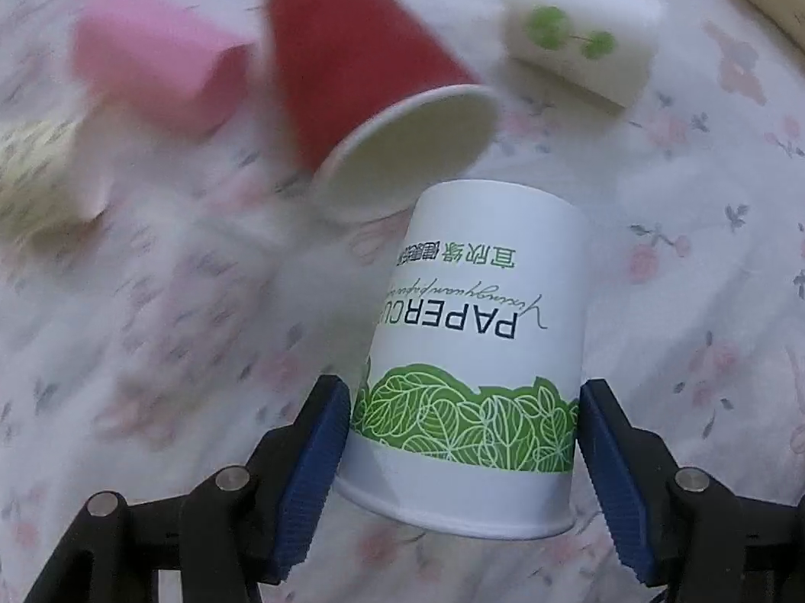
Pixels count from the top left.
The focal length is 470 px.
Operator: Can you tell me whether the green-leaf paper cup at [464, 417] or the red cup at [388, 117] is closer to the camera?
Robot: The green-leaf paper cup.
Operator: Is the green-leaf paper cup at [464, 417]'s width under 0.1 m? Yes or no?
Robot: Yes.
